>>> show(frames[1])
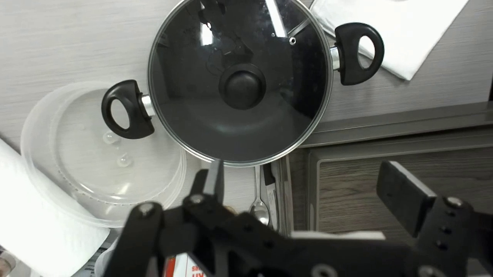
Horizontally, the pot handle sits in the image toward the left.
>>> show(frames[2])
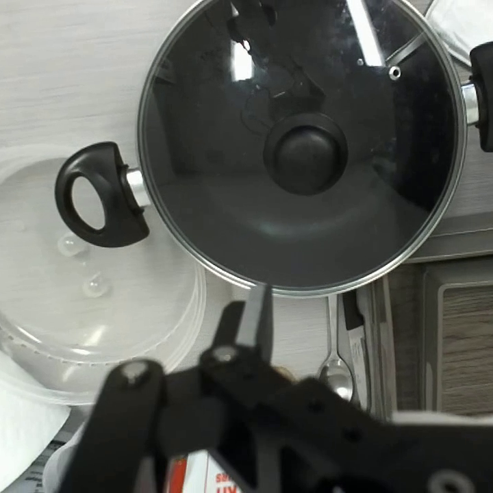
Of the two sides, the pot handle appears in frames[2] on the left.
